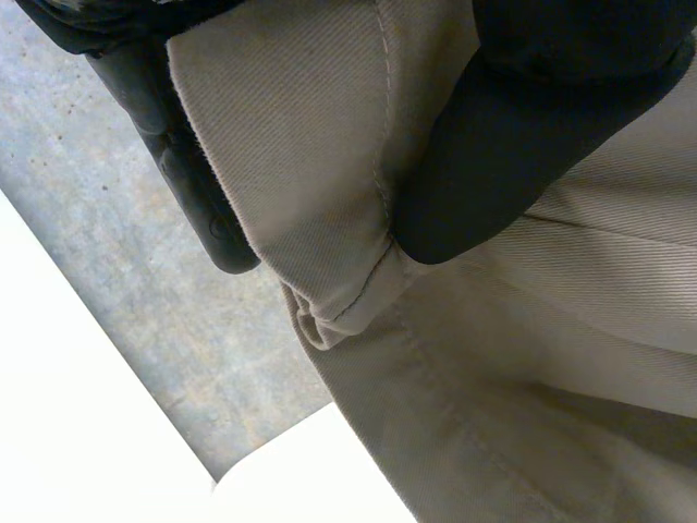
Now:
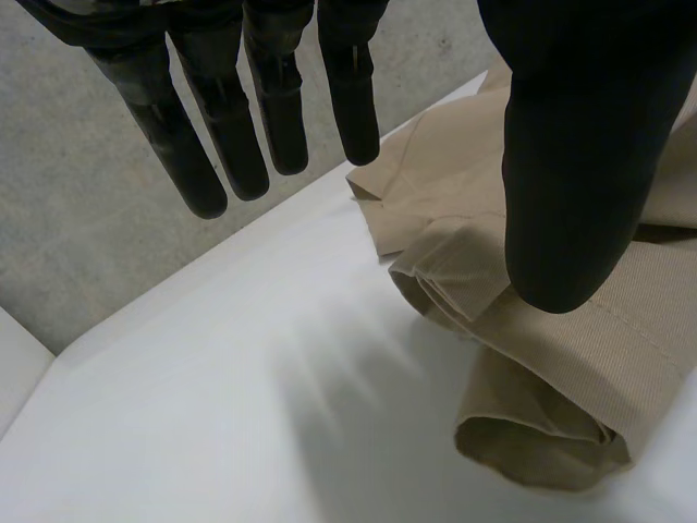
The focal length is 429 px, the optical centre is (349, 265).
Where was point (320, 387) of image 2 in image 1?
out of view
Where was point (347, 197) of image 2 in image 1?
hidden
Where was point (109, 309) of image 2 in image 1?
[263, 439]
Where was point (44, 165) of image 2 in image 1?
[225, 308]
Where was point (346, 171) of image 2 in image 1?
hidden
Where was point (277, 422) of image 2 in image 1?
out of view
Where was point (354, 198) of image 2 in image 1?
hidden
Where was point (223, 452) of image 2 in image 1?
out of view
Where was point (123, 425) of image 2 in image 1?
out of view
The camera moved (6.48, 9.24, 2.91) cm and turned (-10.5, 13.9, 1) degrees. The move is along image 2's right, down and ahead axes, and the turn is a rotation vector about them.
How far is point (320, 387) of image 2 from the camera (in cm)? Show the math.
Match in image 1: out of view, so can't triangulate
Estimated depth ≈ 23.7 cm
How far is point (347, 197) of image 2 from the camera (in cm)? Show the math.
Match in image 1: hidden, so can't triangulate
Estimated depth ≈ 51.1 cm
